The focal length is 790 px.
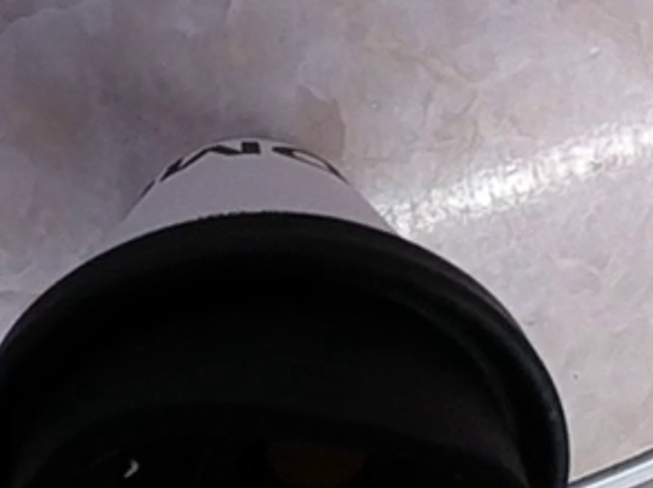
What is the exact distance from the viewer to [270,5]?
0.616 feet

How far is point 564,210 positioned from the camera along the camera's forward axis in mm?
217

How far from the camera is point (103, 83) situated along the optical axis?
7.47 inches

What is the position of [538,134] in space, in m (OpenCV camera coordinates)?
(0.058, -0.029, 0.208)

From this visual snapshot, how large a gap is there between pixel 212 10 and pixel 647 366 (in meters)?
0.173

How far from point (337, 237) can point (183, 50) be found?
112 millimetres

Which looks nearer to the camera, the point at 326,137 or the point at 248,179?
the point at 248,179

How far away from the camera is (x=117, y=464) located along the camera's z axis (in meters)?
0.089

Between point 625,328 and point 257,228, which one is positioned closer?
point 257,228

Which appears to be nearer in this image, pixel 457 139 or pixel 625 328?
pixel 457 139

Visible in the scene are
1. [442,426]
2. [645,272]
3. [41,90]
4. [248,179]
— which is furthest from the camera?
[645,272]

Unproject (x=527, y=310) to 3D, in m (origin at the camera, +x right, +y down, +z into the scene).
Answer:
(0.059, 0.020, 0.227)

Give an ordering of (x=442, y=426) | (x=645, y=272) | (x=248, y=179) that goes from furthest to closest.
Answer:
(x=645, y=272) > (x=248, y=179) > (x=442, y=426)

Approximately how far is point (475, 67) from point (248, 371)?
0.450 ft

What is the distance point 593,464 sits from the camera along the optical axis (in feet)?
0.826

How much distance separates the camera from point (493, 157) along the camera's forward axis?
209 mm

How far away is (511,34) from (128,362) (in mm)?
147

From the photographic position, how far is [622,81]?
0.674ft

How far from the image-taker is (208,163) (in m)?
0.176

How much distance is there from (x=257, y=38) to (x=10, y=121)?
6.7cm

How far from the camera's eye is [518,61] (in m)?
0.200

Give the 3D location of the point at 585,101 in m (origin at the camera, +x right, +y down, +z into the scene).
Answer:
(0.071, -0.038, 0.206)

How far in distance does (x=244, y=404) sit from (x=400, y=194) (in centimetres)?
13.4
